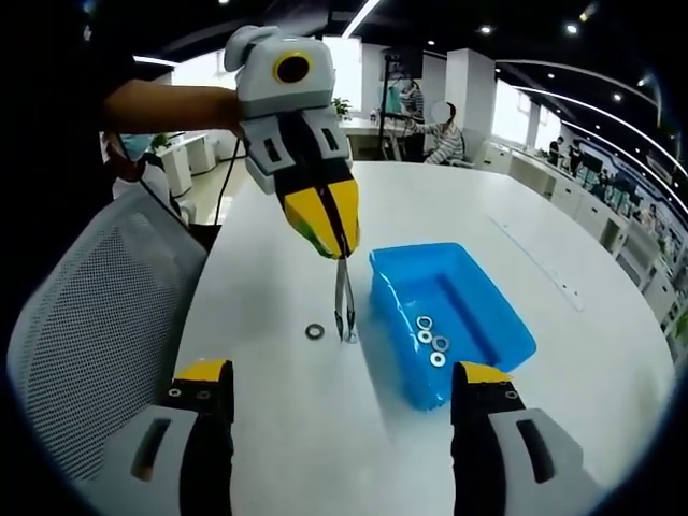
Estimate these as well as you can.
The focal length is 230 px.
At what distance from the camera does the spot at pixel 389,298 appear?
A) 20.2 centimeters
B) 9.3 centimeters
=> A) 20.2 centimeters
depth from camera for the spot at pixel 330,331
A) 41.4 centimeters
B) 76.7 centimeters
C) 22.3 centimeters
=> C) 22.3 centimeters
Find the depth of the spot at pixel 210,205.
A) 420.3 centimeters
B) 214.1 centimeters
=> B) 214.1 centimeters
